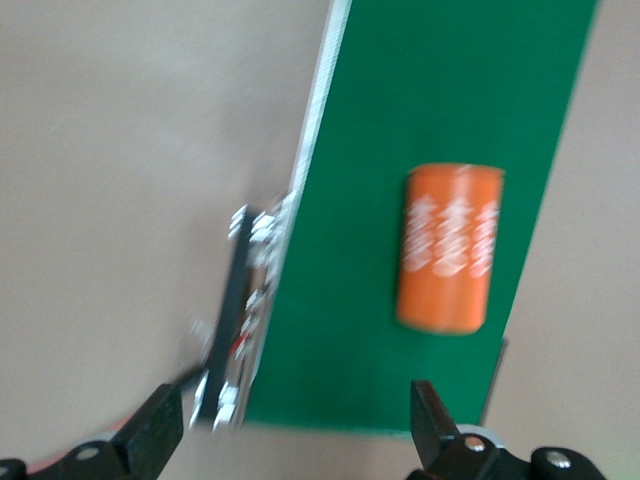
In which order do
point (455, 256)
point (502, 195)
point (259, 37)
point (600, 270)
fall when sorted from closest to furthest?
point (455, 256), point (502, 195), point (259, 37), point (600, 270)

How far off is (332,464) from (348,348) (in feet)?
0.47

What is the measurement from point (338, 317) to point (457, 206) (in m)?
0.09

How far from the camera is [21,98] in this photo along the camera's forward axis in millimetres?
229

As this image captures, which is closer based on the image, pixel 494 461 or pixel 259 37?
pixel 494 461

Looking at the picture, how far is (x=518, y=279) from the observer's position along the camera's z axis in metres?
0.24

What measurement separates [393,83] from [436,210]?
0.237ft

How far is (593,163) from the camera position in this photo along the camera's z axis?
33.0 centimetres

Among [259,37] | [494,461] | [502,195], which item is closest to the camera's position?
[494,461]

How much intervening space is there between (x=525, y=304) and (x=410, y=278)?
176mm

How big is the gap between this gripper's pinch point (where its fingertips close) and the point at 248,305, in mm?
71

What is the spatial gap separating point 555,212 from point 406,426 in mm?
221

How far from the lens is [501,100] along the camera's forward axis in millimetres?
221

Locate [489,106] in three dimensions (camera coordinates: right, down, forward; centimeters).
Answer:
(9.5, -7.9, 22.0)

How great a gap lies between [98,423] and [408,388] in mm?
210

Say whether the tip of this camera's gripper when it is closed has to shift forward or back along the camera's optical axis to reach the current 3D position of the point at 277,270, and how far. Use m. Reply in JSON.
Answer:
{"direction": "forward", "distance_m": 0.044}

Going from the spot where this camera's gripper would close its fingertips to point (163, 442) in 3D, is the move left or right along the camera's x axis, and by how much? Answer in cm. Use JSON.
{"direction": "left", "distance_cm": 4.4}

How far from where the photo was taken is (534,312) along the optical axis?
1.096 feet

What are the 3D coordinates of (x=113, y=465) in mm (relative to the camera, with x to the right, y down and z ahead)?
(-53, 56, 97)

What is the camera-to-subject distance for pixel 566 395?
1.156ft

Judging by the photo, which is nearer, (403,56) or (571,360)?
(403,56)

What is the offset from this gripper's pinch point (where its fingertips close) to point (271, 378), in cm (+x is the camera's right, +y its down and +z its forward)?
(-1.8, 1.2, 5.0)

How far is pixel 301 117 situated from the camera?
0.27 m

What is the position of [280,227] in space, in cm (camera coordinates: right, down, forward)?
(-2.3, -0.9, 21.0)

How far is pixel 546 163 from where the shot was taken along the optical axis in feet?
0.76

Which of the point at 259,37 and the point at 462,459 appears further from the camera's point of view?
the point at 259,37

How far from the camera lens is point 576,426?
1.180 ft
